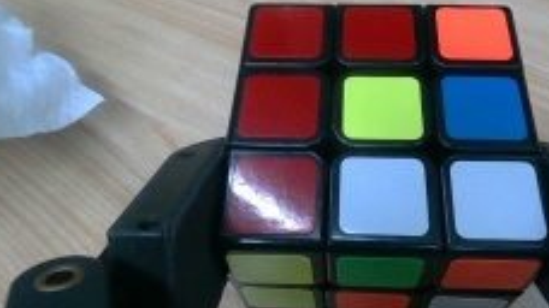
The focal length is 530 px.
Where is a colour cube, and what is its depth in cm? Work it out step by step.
Pixel: (386, 234)
Edge pixels: (229, 170), (540, 170)
Span in pixels = 540 − 229 = 311 px
True span ≈ 4.7 cm
Depth = focal length × true span ÷ span in pixels = 530 × 4.7 ÷ 311 = 8.0 cm
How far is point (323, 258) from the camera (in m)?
0.078
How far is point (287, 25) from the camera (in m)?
0.095
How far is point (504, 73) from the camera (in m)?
0.087
